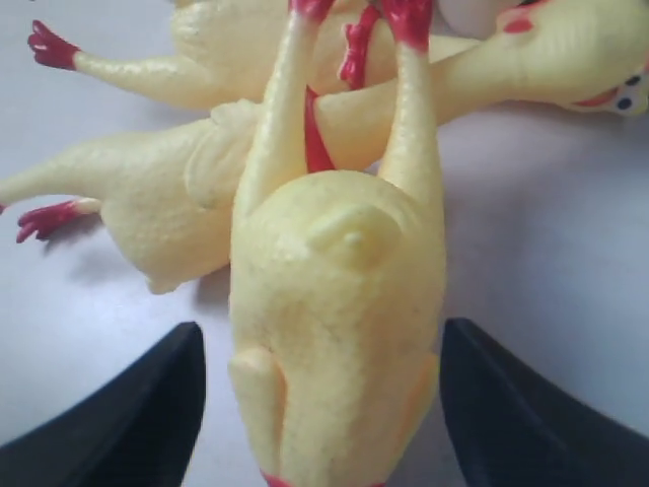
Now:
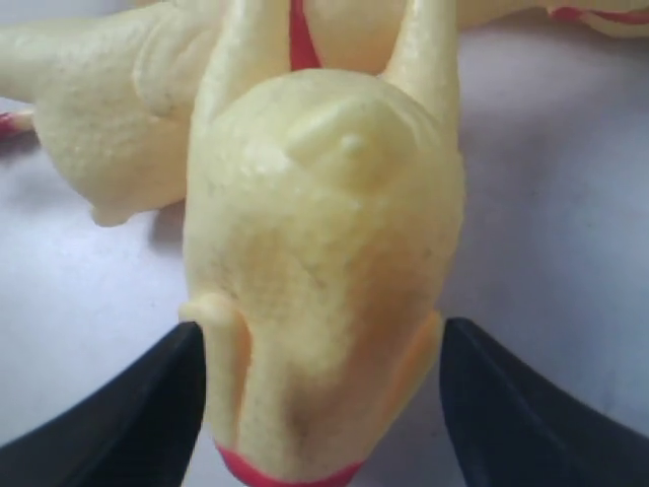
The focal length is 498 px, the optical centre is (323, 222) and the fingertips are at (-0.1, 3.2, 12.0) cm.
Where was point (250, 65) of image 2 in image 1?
[276, 170]
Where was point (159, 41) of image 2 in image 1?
[204, 151]
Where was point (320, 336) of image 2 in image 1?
[340, 379]
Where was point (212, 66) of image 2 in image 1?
[247, 174]
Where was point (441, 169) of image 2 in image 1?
[422, 247]
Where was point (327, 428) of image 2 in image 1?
[351, 454]
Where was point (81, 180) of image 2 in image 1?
[142, 260]
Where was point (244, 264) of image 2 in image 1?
[279, 326]
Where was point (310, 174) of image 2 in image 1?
[325, 259]
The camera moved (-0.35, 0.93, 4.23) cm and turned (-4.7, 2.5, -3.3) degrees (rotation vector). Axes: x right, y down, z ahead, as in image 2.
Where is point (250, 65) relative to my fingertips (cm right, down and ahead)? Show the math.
In image 1: (276, 170)
Lens distortion: small
Corrected for the turn = (276, 170) rotated by (4.7, -2.5, 3.3) degrees = (258, 125)
Parallax in y = 125 - 65 = 60 px
Pixels from centre = 125 - 222 = -97 px
Depth = (focal length × move down - pixels from centre × move ahead) / parallax = (498 × 0.93 - (-97) × 4.23) / 60 = (463.14 - (-410.31)) / 60 = 873.45 / 60 = 14.6 cm
Right of the camera = (x - centre x) × depth / focal length = (250 - 323) × 14.6 / 498 = -2.1 cm
Down from the camera = (y - centre y) × depth / focal length = (65 - 222) × 14.6 / 498 = -4.6 cm
From the fingertips = (right, down, depth) - fingertips = (-2.1, -4.6, 14.6) - (-0.1, 3.2, 12.0) = (-2.0, -7.8, 2.6) cm
Between the fingers? no
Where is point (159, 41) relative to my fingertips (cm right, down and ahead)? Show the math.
In image 1: (204, 151)
Lens distortion: small
Corrected for the turn = (204, 151) rotated by (4.7, -2.5, 3.3) degrees = (184, 100)
Parallax in y = 100 - 41 = 59 px
Pixels from centre = 100 - 222 = -122 px
Depth = (focal length × move down - pixels from centre × move ahead) / parallax = (498 × 0.93 - (-122) × 4.23) / 59 = (463.14 - (-516.06)) / 59 = 979.2 / 59 = 16.6 cm
Right of the camera = (x - centre x) × depth / focal length = (159 - 323) × 16.6 / 498 = -5.5 cm
Down from the camera = (y - centre y) × depth / focal length = (41 - 222) × 16.6 / 498 = -6.0 cm
From the fingertips = (right, down, depth) - fingertips = (-5.5, -6.0, 16.6) - (-0.1, 3.2, 12.0) = (-5.4, -9.2, 4.6) cm
Between the fingers? no
